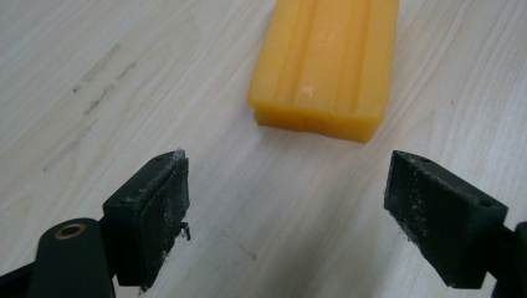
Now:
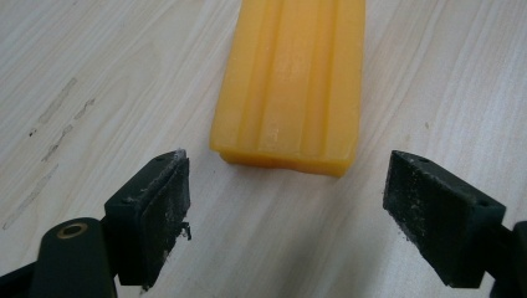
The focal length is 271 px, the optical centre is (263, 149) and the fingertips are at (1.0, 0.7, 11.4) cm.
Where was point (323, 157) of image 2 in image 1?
[355, 113]
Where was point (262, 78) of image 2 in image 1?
[300, 45]
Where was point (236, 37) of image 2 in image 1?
[276, 10]
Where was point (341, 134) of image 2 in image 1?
[372, 94]
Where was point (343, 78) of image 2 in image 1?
[377, 47]
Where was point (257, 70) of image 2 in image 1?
[296, 37]
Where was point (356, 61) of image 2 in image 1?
[390, 32]
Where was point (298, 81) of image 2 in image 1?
[333, 48]
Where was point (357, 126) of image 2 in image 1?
[388, 90]
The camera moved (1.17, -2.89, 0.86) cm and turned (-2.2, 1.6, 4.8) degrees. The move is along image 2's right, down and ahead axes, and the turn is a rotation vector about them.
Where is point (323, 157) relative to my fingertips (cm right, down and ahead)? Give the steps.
Same point in image 1: (355, 113)
Lens distortion: small
With the camera's turn undone = (355, 113) rotated by (2.2, -1.6, -4.8) degrees = (343, 95)
Shift in y = 95 - 157 = -62 px
Pixels from centre = 95 - 149 = -54 px
Depth = (focal length * move down - pixels from centre * move ahead) / shift = (271 * (-2.89) - (-54) * 0.86) / (-62) = (-783.19 - (-46.44)) / (-62) = -736.75 / (-62) = 11.9 cm
Right of the camera = (x - centre x) * depth / focal length = (323 - 263) * 11.9 / 271 = 2.6 cm
Down from the camera = (y - centre y) * depth / focal length = (157 - 149) * 11.9 / 271 = 0.4 cm
From the fingertips = (right, down, depth) - fingertips = (2.6, 0.4, 11.9) - (1.0, 0.7, 11.4) = (1.6, -0.3, 0.5) cm
Between the fingers? maybe
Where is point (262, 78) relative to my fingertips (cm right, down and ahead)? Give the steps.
Same point in image 1: (300, 45)
Lens distortion: small
With the camera's turn undone = (300, 45) rotated by (2.2, -1.6, -4.8) degrees = (283, 31)
Shift in y = 31 - 78 = -47 px
Pixels from centre = 31 - 149 = -118 px
Depth = (focal length * move down - pixels from centre * move ahead) / shift = (271 * (-2.89) - (-118) * 0.86) / (-47) = (-783.19 - (-101.48)) / (-47) = -681.71 / (-47) = 14.5 cm
Right of the camera = (x - centre x) * depth / focal length = (262 - 263) * 14.5 / 271 = -0.1 cm
Down from the camera = (y - centre y) * depth / focal length = (78 - 149) * 14.5 / 271 = -3.8 cm
From the fingertips = (right, down, depth) - fingertips = (-0.1, -3.8, 14.5) - (1.0, 0.7, 11.4) = (-1.1, -4.5, 3.1) cm
Between the fingers? no
